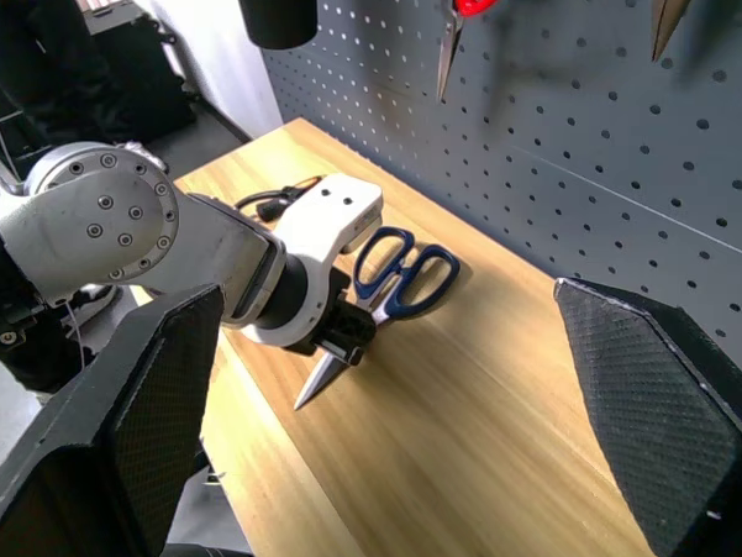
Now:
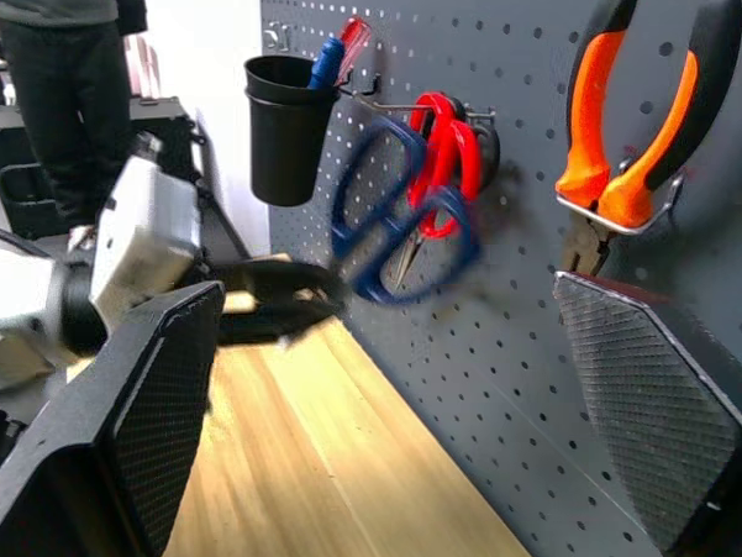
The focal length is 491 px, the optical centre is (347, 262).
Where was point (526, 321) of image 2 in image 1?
[602, 82]
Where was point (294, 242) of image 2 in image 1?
[306, 102]
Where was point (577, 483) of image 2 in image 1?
[680, 242]
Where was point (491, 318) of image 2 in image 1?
[557, 95]
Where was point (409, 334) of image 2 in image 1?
[460, 152]
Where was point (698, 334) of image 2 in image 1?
on the gripper
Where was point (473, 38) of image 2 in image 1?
out of view
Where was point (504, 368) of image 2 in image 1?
[579, 148]
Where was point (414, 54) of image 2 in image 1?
out of view
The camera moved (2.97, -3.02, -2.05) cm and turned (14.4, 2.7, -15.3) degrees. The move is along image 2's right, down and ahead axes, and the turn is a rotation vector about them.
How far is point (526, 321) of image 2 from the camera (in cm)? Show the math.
Match in image 1: (602, 82)
Lens distortion: small
With the camera's turn undone = (602, 82) rotated by (-14.4, -2.7, 15.3) degrees = (584, 278)
Disparity in x = 584 - 526 = 58 px
Pixels from centre = 584 - 347 = 237 px
Depth = (focal length * move right - pixels from centre * move ahead) / disparity = (491 * 2.97 - 237 * (-2.05)) / 58 = (1458.27 - (-485.85)) / 58 = 1944.12 / 58 = 33.5 cm
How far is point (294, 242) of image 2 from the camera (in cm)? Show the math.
Match in image 1: (306, 102)
Lens distortion: small
With the camera's turn undone = (306, 102) rotated by (-14.4, -2.7, 15.3) degrees = (311, 221)
Disparity in y = 221 - 242 = -21 px
Pixels from centre = 221 - 262 = -41 px
Depth = (focal length * move down - pixels from centre * move ahead) / disparity = (491 * (-3.02) - (-41) * (-2.05)) / (-21) = (-1482.82 - 84.05) / (-21) = -1566.87 / (-21) = 74.6 cm
